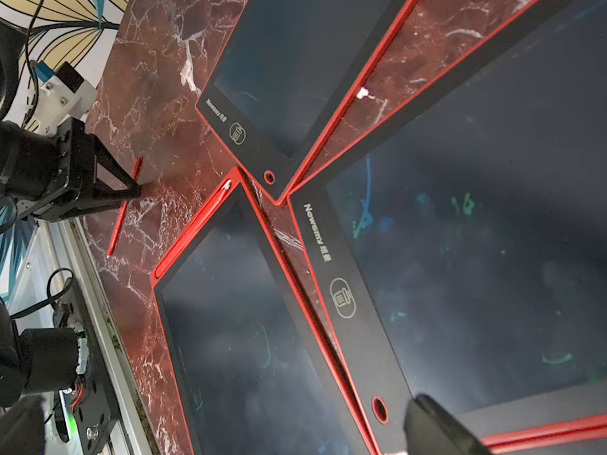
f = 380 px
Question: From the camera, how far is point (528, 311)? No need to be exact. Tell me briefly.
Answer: From the lens, point (528, 311) is about 0.18 meters away.

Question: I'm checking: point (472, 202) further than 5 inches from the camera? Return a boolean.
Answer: True

